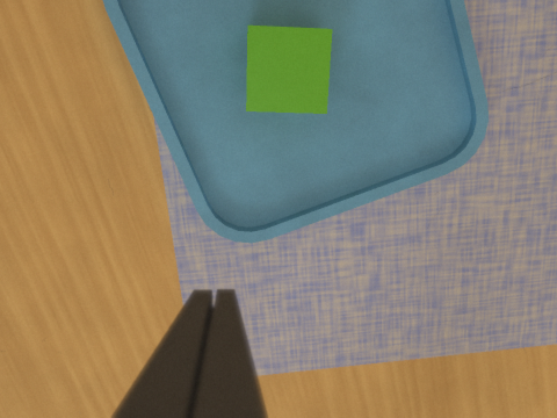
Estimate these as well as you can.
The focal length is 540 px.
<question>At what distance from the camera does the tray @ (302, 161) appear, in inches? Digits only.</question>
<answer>12.1</answer>
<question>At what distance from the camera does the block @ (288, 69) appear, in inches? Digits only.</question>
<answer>9.9</answer>
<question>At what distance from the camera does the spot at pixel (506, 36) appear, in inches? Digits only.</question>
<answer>11.5</answer>
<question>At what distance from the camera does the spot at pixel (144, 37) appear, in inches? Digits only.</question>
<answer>11.0</answer>
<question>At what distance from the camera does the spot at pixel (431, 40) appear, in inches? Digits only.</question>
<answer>11.4</answer>
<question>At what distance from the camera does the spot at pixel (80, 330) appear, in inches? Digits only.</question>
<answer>13.3</answer>
